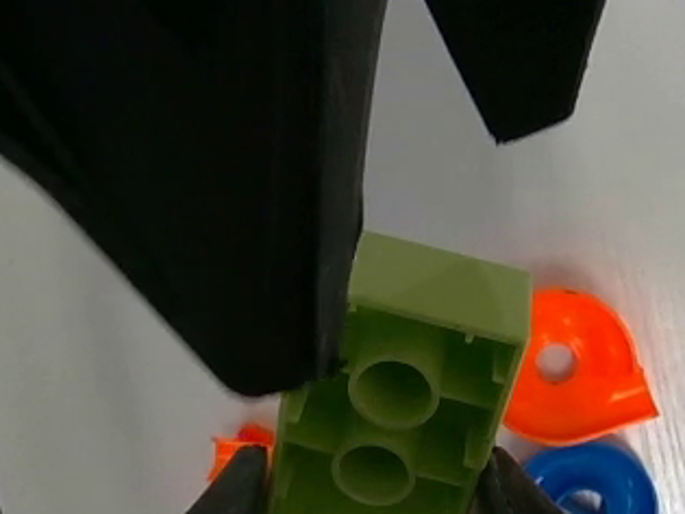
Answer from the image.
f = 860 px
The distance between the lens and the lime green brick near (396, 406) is 121 millimeters.
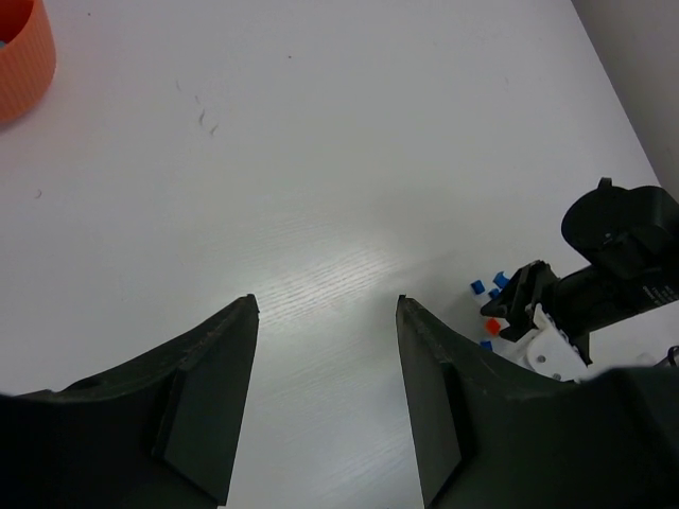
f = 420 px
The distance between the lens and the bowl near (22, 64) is 306 millimeters.
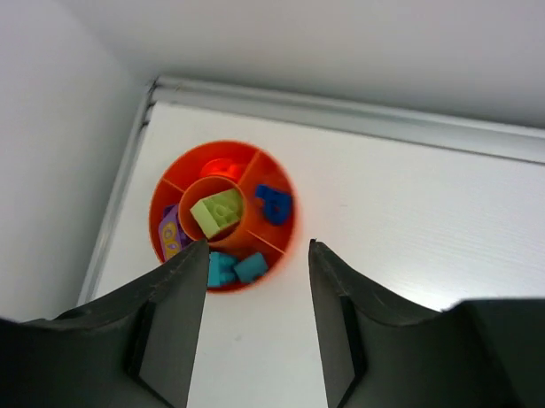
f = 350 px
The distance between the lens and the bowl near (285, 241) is 334 millimeters.
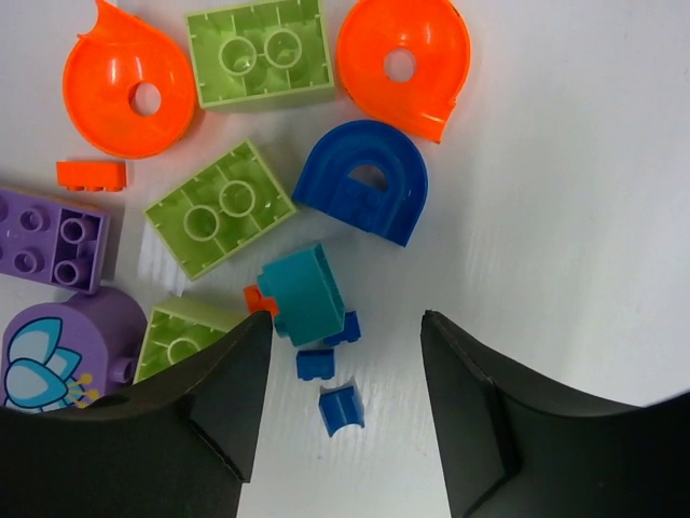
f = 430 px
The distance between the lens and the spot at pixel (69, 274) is 161 millimeters.
